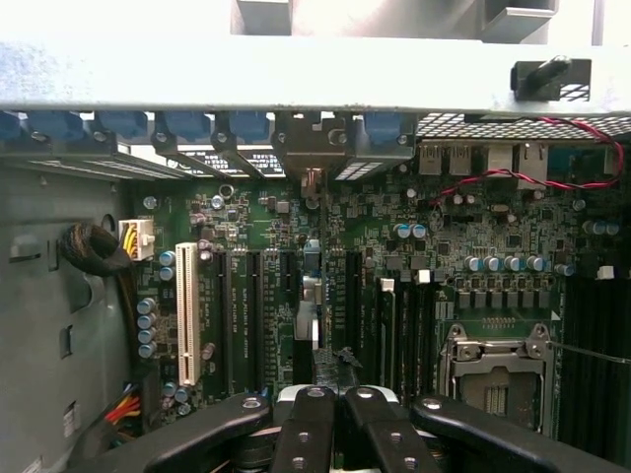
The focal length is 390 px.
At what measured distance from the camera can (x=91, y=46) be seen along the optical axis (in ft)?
0.289

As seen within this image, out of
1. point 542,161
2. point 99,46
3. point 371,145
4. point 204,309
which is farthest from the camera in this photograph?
point 204,309

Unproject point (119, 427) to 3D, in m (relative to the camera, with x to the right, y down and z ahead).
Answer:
(-0.106, 0.102, 0.210)

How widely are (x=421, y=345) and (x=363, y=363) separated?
39 mm

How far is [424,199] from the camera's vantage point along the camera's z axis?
0.791 feet

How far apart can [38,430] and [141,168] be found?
0.122 metres

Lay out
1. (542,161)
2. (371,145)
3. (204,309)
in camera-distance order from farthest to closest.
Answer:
(204,309), (542,161), (371,145)

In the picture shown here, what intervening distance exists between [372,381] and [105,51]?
0.737ft

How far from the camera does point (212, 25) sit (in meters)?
0.247

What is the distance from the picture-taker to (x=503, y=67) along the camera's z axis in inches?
3.61

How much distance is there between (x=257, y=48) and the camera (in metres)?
0.089

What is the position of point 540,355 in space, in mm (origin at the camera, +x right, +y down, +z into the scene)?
(147, 75, 250)

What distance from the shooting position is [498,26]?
22.9 cm

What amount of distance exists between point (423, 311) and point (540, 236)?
9.0 cm

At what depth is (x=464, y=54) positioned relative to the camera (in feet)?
0.298

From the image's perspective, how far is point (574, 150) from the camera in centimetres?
23.7

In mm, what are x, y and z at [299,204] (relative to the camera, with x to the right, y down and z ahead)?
(-10, -23, 242)

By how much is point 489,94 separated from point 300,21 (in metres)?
0.197

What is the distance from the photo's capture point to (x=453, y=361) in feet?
0.815

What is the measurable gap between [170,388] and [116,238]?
3.88 inches

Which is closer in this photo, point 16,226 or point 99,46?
point 99,46

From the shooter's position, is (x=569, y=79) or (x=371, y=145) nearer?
(x=569, y=79)

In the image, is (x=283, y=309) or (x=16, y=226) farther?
(x=283, y=309)
